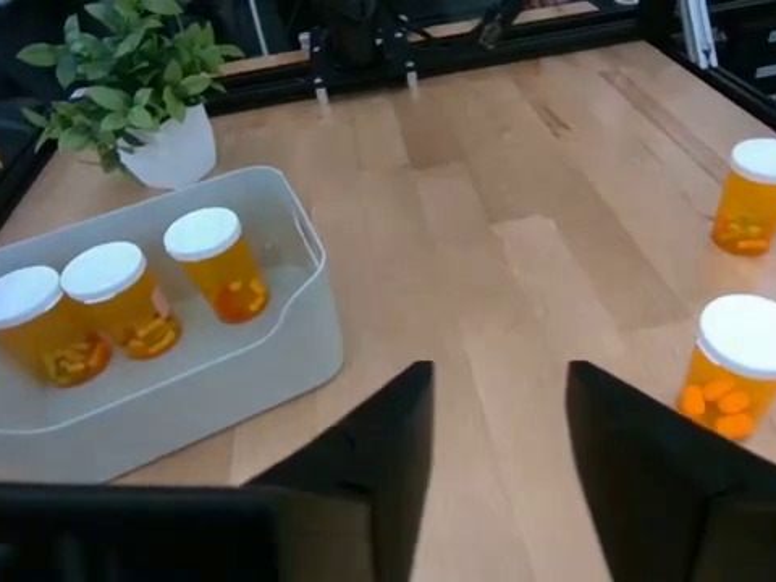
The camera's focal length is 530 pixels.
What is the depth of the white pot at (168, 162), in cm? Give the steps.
Real span ≈ 7.6 cm
Edges: (134, 176), (211, 135)
Apparent span = √((211 - 134)² + (176 - 135)²) = 87 px
Depth = focal length · real span / apparent span = 530 · 7.6 / 87 = 46.3 cm
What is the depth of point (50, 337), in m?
0.301
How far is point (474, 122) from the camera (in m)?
0.532
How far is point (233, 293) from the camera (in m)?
0.330
